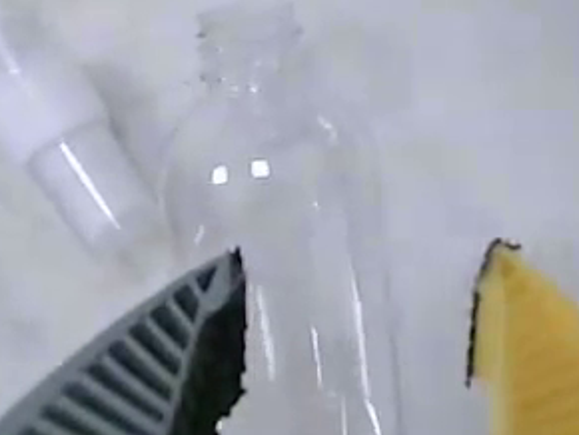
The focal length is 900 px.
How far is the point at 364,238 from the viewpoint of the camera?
207 millimetres

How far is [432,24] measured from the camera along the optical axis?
0.608 ft

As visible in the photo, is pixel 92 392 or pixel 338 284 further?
pixel 338 284

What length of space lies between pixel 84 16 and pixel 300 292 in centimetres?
8.3

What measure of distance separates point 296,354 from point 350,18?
0.273 ft

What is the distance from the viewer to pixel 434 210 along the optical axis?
199mm

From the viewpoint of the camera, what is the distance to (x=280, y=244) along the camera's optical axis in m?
0.214

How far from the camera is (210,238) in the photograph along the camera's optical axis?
22.0 cm

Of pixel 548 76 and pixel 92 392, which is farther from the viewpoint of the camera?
pixel 548 76

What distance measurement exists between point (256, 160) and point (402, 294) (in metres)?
0.046

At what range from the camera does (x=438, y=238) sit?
0.201m

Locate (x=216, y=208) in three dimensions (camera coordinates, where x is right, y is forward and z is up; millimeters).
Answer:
(-17, 217, 2)

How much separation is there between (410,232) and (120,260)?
76 millimetres

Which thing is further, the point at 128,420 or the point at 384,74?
the point at 384,74

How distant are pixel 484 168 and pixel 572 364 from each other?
0.091m

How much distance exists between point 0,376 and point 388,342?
11.3cm

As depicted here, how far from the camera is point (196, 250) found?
0.222 meters

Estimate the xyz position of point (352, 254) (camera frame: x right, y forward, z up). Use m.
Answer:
(0.015, 0.209, -0.009)

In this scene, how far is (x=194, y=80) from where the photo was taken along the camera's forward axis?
207 mm

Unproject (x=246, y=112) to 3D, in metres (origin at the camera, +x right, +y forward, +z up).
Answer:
(-0.010, 0.206, 0.024)

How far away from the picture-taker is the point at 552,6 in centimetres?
17.7
